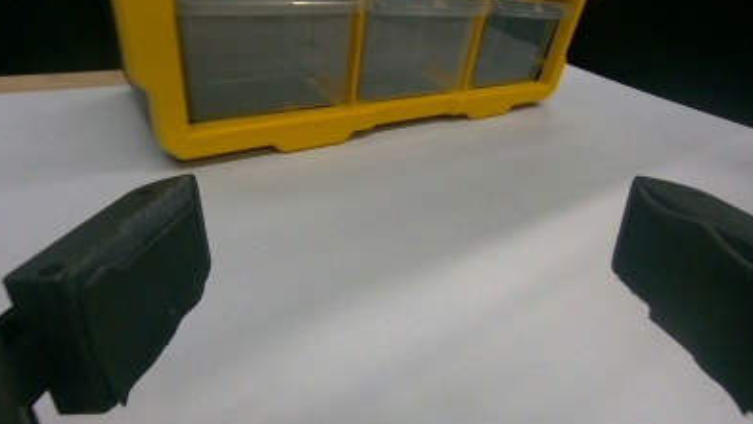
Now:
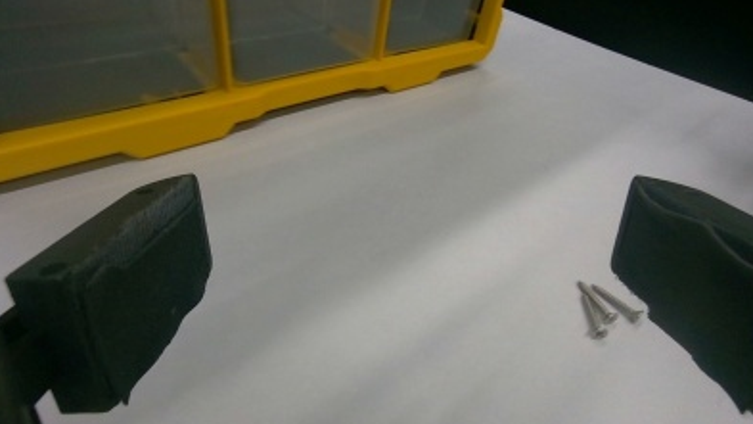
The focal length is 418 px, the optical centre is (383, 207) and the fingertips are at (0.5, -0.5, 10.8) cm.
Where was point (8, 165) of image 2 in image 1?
[203, 146]
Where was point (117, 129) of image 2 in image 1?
[271, 127]
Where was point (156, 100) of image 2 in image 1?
[295, 109]
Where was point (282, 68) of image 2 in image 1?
[390, 92]
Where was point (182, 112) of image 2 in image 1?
[317, 118]
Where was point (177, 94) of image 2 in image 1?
[310, 106]
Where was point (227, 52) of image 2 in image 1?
[355, 77]
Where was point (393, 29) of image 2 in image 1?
[476, 68]
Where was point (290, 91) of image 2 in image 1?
[395, 110]
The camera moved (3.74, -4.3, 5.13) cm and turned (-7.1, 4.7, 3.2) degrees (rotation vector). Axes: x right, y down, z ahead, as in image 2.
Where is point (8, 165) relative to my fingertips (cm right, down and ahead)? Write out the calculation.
Same point in image 1: (203, 146)
Lens distortion: small
Without the rotation = (203, 146) rotated by (7.1, -4.7, -3.2) degrees = (151, 100)
Parallax in x = 151 − 8 = 143 px
Pixels from centre = 151 − 383 = -232 px
Depth = (focal length × move right − pixels from centre × move ahead) / parallax = (418 × 3.74 − (-232) × 5.13) / 143 = (1563.32 − (-1190.16)) / 143 = 2753.48 / 143 = 19.3 cm
Right of the camera ≈ -17.5 cm
Down from the camera ≈ -1.9 cm
Offset = (right, down, depth) − fingertips = (-17.5, -1.9, 19.3) − (0.5, -0.5, 10.8) = (-18.0, -1.4, 8.5) cm
Would closing now pinch that exact spot? no
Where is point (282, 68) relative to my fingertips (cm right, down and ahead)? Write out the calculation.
Same point in image 1: (390, 92)
Lens distortion: small
Without the rotation = (390, 92) rotated by (7.1, -4.7, -3.2) degrees = (347, 34)
Parallax in x = 347 − 282 = 65 px
Pixels from centre = 347 − 383 = -36 px
Depth = (focal length × move right − pixels from centre × move ahead) / parallax = (418 × 3.74 − (-36) × 5.13) / 65 = (1563.32 − (-184.68)) / 65 = 1748 / 65 = 26.9 cm
Right of the camera = (x − centre x) × depth / focal length = (282 − 383) × 26.9 / 418 = -6.5 cm
Down from the camera = (y − centre y) × depth / focal length = (68 − 207) × 26.9 / 418 = -8.9 cm
Offset = (right, down, depth) − fingertips = (-6.5, -8.9, 26.9) − (0.5, -0.5, 10.8) = (-7.0, -8.4, 16.1) cm
Would closing now pinch that exact spot? no
